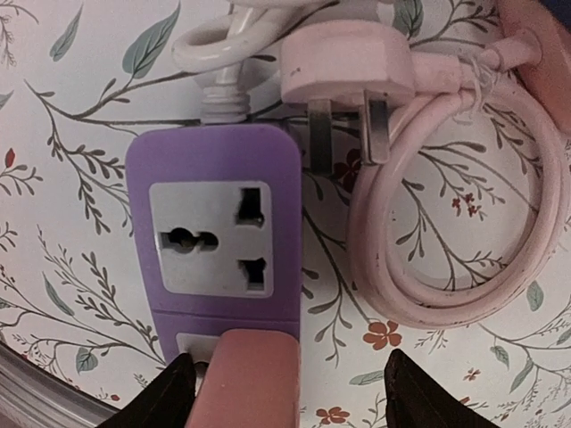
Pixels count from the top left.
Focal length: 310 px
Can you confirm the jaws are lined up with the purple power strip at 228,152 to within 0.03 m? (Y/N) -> N
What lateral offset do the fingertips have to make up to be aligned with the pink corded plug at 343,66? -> Right by 0.012 m
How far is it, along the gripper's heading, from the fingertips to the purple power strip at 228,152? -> Approximately 0.010 m
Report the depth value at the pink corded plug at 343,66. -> Approximately 0.063 m
